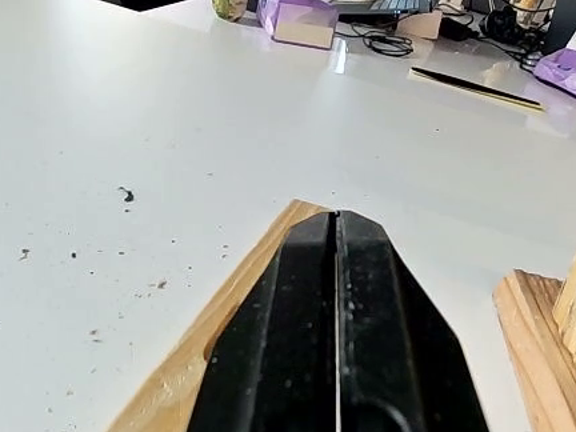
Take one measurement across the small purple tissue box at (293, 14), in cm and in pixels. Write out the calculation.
True size ≈ 12.3 cm
Edges: (258, 7), (336, 23)
Size in pixels = √((336 − 258)² + (23 − 7)²) = 80 px
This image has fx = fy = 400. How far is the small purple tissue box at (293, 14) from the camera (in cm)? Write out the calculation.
Distance = focal length × true size / size in pixels = 400 × 12.3 / 80 = 61.5 cm
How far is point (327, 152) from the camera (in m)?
0.357
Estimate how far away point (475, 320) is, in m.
0.230
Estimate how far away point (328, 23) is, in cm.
61.1
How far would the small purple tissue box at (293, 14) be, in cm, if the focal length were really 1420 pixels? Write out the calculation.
Distance = focal length × true size / size in pixels = 1420 × 12.3 / 80 = 218.3 cm
